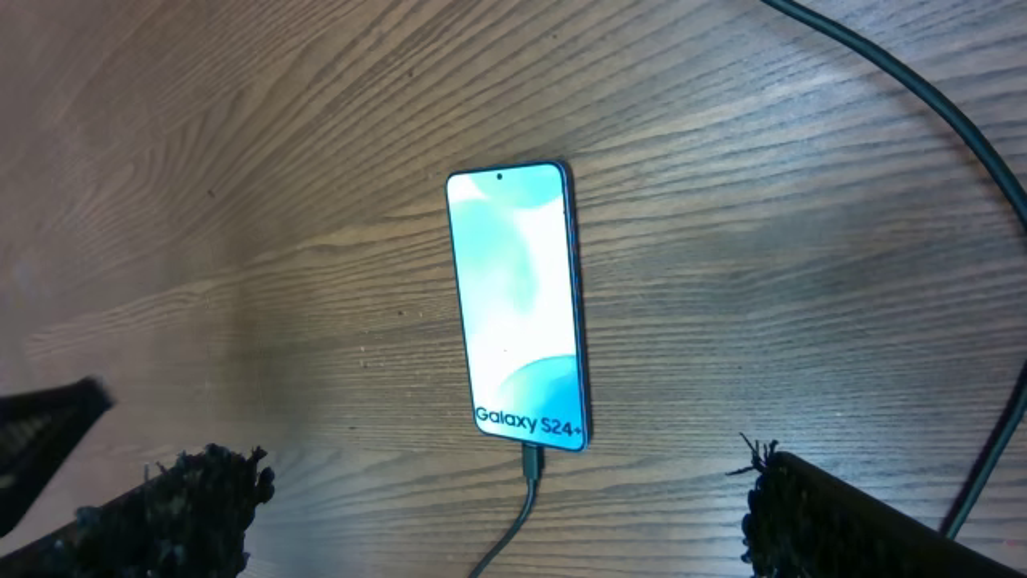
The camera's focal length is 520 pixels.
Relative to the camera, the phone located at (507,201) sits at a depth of 276 mm.
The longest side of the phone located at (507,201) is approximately 156 mm.
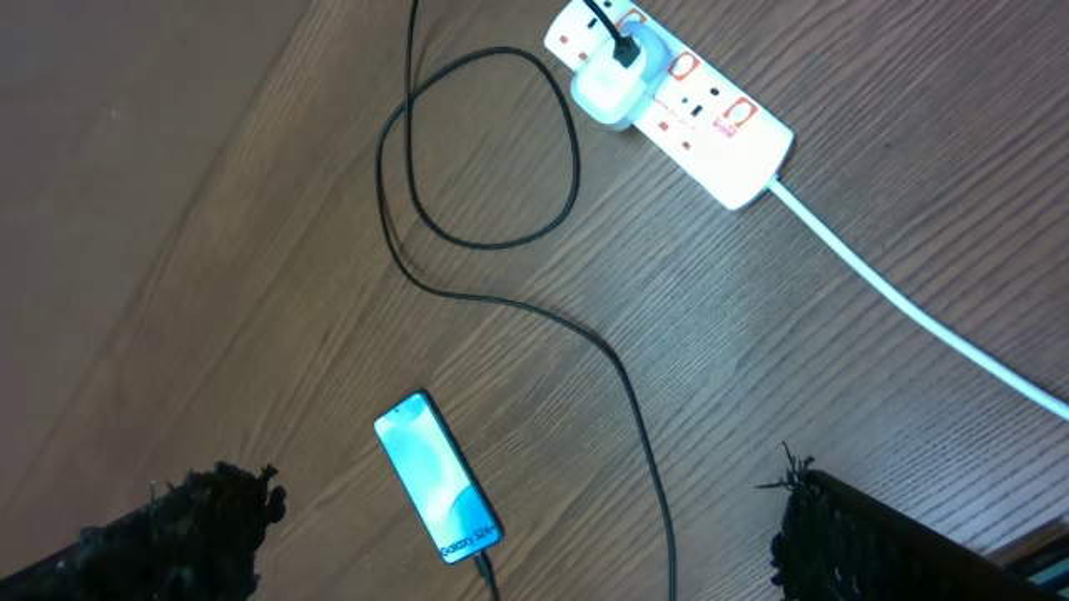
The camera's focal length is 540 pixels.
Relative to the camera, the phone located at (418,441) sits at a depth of 525 mm.
